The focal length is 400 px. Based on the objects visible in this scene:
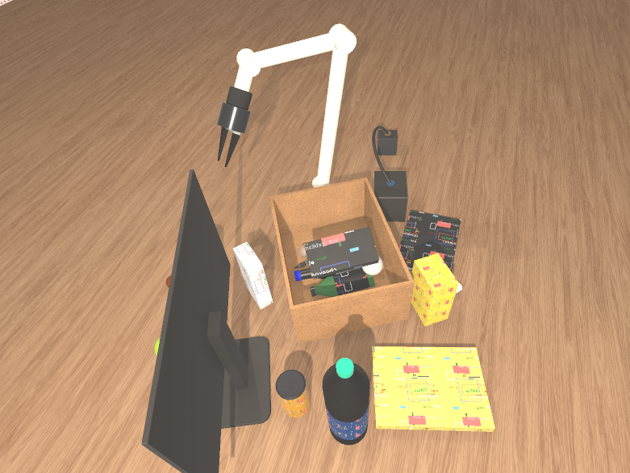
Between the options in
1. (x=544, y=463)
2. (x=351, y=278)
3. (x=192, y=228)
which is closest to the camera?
(x=192, y=228)

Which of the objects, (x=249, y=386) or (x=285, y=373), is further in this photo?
(x=249, y=386)

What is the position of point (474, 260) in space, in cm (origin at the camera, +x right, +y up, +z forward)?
(47.2, -7.0, 119.6)

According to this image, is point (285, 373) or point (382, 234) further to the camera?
point (382, 234)

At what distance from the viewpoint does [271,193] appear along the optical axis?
4.808 ft

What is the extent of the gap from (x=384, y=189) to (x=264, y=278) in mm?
485

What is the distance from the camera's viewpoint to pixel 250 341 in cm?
106.7

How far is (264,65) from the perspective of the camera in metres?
1.05

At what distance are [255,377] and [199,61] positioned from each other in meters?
1.88

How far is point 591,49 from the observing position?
1.98m

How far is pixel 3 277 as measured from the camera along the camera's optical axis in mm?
1300

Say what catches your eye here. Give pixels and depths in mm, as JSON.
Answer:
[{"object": "can", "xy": [293, 393], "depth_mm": 855}, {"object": "box", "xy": [341, 253], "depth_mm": 1032}]

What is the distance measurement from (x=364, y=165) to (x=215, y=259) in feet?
2.61

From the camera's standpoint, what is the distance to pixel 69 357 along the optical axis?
109.0 cm

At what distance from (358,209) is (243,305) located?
473 millimetres

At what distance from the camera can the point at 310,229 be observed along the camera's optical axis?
1.33 m

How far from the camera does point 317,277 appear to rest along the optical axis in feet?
3.42

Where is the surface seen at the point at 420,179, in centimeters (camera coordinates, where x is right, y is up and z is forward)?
(37.9, 20.4, 145.0)
